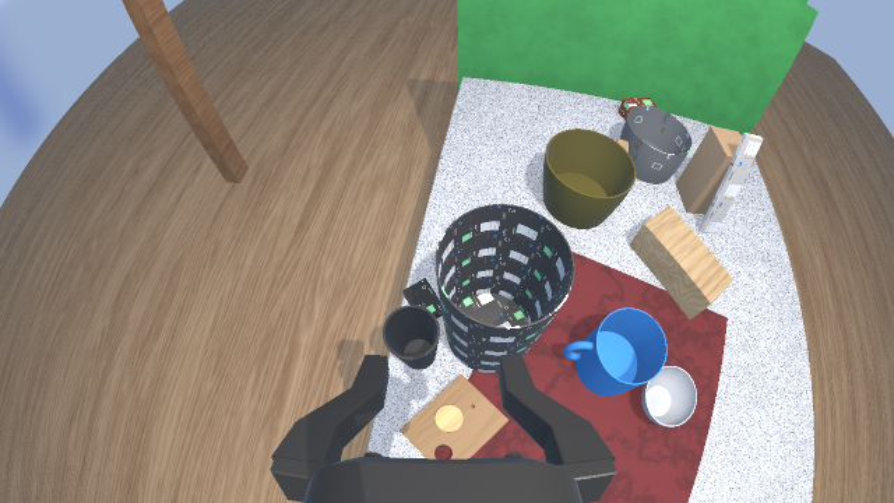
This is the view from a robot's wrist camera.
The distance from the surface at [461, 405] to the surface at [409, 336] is 0.115 metres.
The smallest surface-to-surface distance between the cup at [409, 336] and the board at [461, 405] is 0.037 metres.
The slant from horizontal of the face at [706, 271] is 0°.
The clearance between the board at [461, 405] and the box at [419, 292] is 0.087 metres.
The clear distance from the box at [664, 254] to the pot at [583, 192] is 0.048 metres.
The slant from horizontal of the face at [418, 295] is 1°.
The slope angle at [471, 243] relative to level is 89°.
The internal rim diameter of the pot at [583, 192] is 0.143 metres.
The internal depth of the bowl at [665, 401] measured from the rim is 0.041 metres.
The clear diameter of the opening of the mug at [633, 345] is 0.095 metres.
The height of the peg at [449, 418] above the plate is 0.007 metres.
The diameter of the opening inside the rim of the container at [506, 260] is 0.125 metres.
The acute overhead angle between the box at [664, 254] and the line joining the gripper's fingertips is 59°.
